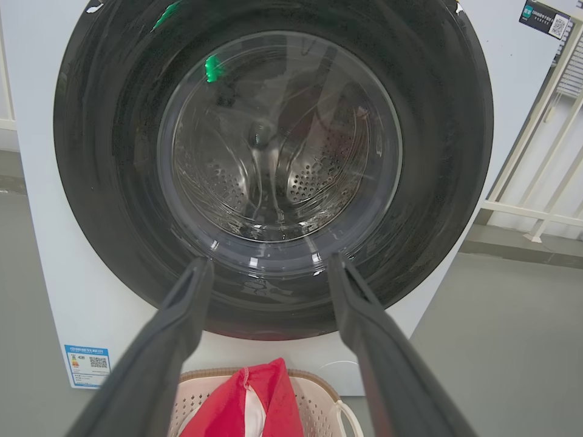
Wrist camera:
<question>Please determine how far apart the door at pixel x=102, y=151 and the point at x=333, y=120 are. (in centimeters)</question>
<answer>Around 24.8 centimeters</answer>
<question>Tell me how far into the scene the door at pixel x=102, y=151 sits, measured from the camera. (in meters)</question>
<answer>Around 0.284 meters</answer>
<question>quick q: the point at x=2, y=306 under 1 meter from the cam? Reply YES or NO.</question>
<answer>YES</answer>
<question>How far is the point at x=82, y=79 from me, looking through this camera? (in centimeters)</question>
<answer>Around 24.4 centimeters</answer>
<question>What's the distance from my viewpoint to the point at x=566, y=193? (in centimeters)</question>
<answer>Around 114.1 centimeters</answer>
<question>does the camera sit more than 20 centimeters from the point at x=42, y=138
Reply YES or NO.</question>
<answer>YES</answer>
